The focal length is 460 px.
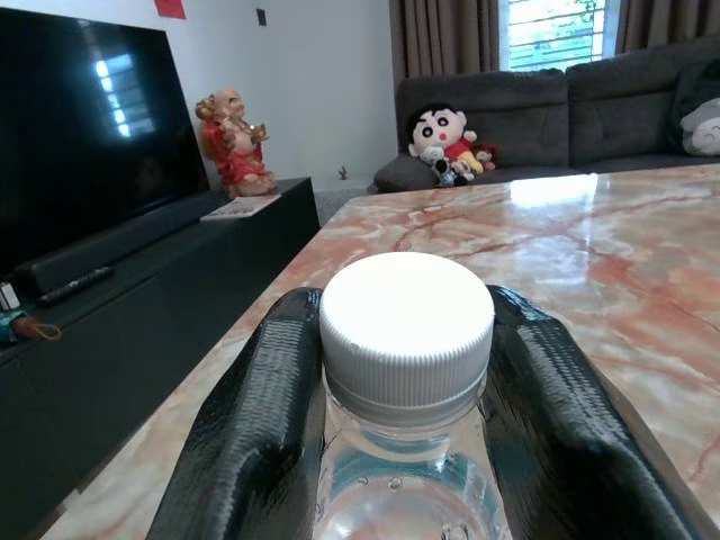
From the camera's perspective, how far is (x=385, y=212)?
2.534ft

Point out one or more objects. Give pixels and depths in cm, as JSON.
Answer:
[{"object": "white screw cap", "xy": [406, 327], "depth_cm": 7.3}]

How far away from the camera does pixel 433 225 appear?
66.5 centimetres

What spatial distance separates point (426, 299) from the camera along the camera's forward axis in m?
0.080

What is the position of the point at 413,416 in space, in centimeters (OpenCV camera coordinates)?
(0.8, 2.4, 7.5)

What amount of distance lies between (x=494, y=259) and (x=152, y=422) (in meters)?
0.373

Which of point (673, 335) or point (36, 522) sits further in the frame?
point (36, 522)

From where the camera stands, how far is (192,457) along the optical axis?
0.188ft

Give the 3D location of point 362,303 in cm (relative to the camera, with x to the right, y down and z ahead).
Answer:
(0.0, 0.6, 8.0)

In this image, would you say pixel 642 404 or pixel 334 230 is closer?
pixel 642 404

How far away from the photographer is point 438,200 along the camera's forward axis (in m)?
0.792

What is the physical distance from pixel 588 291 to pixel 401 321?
0.391 metres

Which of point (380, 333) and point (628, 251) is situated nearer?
point (380, 333)

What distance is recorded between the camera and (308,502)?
6.7 centimetres

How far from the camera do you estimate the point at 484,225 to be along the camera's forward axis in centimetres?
62.9

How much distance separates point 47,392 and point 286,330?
1.042 meters

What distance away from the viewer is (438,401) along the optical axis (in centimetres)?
7.3

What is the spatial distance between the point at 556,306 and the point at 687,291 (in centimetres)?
11.1
